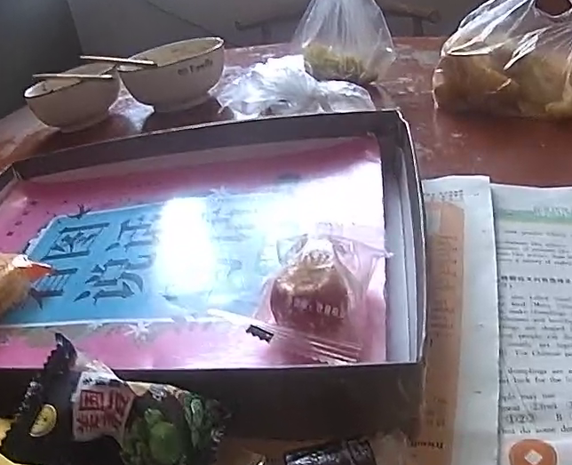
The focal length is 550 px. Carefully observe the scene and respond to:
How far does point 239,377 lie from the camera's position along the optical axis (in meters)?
0.175

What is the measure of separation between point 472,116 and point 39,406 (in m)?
0.403

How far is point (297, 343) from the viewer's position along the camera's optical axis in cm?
19.7

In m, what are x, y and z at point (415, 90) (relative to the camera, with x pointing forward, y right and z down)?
(0.518, 0.126, -0.144)

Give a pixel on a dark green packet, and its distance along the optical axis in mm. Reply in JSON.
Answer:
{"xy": [137, 435], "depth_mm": 149}

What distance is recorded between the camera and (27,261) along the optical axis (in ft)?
0.933

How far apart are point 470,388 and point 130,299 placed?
0.551 feet

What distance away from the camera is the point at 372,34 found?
51.1 centimetres

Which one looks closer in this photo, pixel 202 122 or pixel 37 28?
pixel 202 122

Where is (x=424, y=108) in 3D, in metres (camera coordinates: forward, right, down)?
(0.470, 0.122, -0.114)

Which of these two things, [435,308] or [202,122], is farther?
[202,122]

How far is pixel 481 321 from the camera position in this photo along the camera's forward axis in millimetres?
229

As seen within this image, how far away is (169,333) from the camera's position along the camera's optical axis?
23.9 cm

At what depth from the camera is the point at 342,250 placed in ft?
0.719

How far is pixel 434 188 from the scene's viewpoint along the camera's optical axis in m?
0.330

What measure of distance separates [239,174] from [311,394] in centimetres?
21.1

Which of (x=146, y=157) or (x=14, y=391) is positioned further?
(x=146, y=157)

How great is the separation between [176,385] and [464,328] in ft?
0.414
